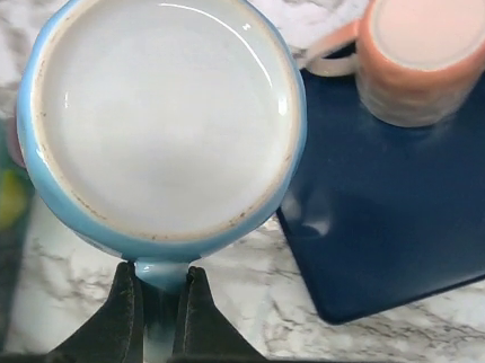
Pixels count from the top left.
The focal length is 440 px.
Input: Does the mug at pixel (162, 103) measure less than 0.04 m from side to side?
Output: nope
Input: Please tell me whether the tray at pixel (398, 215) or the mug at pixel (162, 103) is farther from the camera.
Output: tray
